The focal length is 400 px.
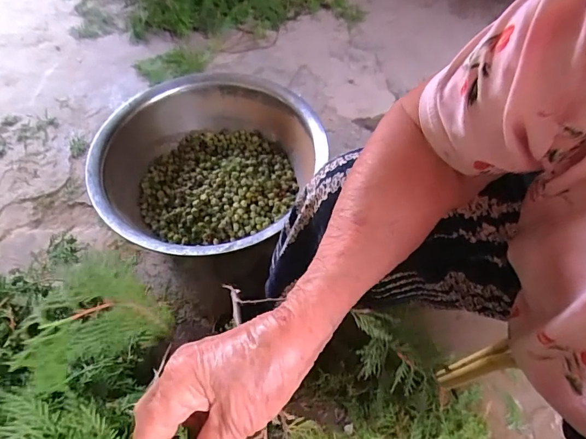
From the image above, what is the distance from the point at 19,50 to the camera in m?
1.146

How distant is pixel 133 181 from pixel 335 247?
753 mm

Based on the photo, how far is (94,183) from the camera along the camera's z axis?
2.371 ft

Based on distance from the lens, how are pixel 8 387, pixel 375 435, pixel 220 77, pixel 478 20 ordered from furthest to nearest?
1. pixel 478 20
2. pixel 220 77
3. pixel 375 435
4. pixel 8 387

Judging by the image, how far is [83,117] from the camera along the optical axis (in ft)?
3.333

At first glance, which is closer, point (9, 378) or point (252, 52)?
point (9, 378)

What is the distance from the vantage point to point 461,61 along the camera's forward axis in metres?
0.292

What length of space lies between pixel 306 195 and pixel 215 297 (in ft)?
1.519

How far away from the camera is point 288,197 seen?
853mm

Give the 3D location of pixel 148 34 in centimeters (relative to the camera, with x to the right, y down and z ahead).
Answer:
(-41.3, -52.9, 115.6)

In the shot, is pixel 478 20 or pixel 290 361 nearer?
pixel 290 361

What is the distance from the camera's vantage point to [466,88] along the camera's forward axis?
0.894 ft

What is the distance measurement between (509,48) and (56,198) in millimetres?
912

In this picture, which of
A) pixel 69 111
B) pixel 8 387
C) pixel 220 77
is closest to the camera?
pixel 8 387

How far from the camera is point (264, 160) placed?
91.0 cm

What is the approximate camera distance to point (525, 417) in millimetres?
670

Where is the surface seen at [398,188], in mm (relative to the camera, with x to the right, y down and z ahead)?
(77, -22, 293)

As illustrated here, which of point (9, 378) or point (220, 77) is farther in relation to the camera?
point (220, 77)

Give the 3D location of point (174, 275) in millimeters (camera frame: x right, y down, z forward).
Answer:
(-235, 111, 801)

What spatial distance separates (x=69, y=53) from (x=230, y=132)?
22.96 inches

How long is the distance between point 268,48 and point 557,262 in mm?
1060

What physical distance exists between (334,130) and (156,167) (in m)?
0.435

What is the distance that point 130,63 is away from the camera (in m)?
1.116
